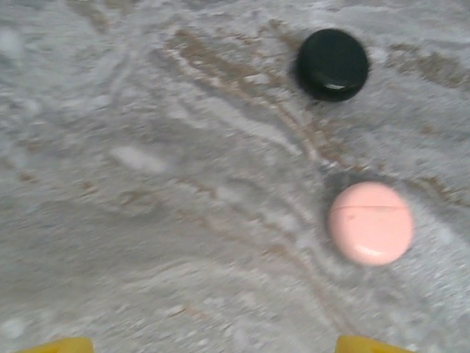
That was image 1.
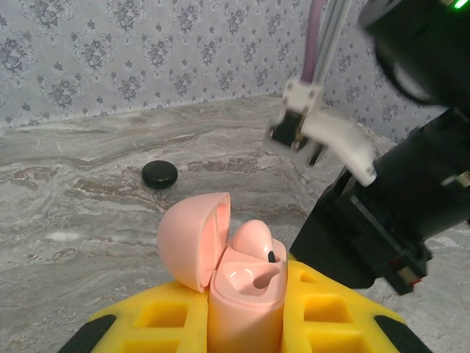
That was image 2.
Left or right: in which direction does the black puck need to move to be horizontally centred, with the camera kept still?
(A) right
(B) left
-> A
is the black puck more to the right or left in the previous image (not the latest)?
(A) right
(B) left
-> A
